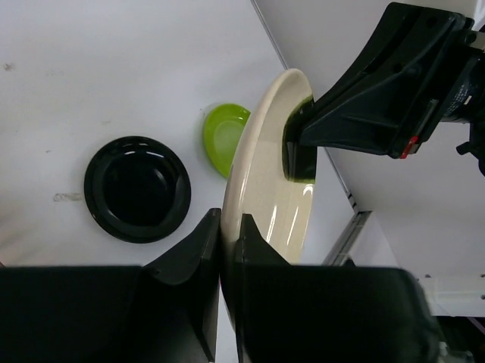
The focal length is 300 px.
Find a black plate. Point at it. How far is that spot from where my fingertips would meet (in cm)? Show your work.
Where the fingertips would meet: pixel (230, 217), depth ≈ 14.9 cm
Black plate: pixel (137, 183), depth ≈ 41.3 cm
Ahead = object depth - fingertip depth = 41.3 - 14.9 = 26.4 cm
Right of the fingertips ≈ -14.0 cm
Down from the fingertips ≈ -1.8 cm
Distance = sqrt(ahead^2 + right^2 + down^2) = sqrt(26.4^2 + (-14.0)^2 + (-1.8)^2) = 29.9 cm
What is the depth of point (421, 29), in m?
0.194
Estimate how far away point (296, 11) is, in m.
0.693
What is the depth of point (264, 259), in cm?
8.5
